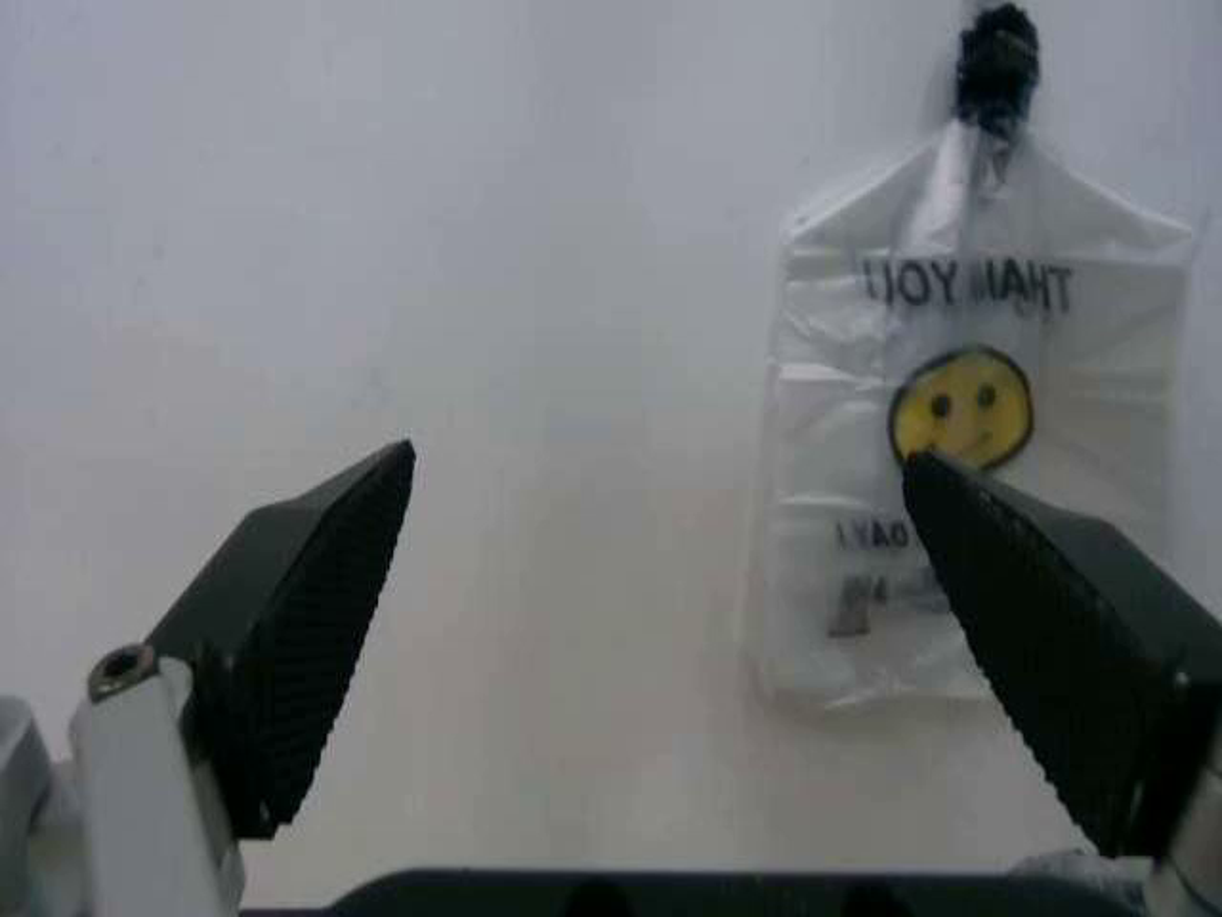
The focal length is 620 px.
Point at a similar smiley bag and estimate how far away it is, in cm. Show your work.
Location: (982, 306)
Opposite edges: (770, 340), (1173, 377)
Size in the image = √((1173 − 770)² + (377 − 340)²) = 405 px
Real size ≈ 29.4 cm
Depth = focal length × real size ÷ size in the image = 620 × 29.4 ÷ 405 = 45.0 cm
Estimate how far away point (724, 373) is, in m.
0.492
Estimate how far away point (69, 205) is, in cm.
44.4
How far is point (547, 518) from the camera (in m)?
0.508
